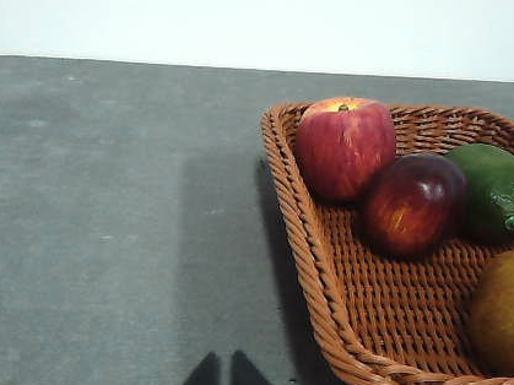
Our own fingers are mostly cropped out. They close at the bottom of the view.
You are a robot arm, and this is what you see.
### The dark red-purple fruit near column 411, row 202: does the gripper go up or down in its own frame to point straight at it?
It's down in the gripper's frame.

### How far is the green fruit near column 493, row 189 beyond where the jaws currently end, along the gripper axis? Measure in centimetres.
I'd say 22.8 cm.

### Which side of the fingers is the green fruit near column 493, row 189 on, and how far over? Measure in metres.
About 0.163 m right.

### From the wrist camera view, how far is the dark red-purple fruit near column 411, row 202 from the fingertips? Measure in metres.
About 0.229 m.

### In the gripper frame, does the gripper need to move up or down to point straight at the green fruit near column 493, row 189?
The gripper should go down.

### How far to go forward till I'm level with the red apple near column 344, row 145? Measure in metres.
Around 0.257 m forward.

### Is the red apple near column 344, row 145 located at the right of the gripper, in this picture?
Yes.

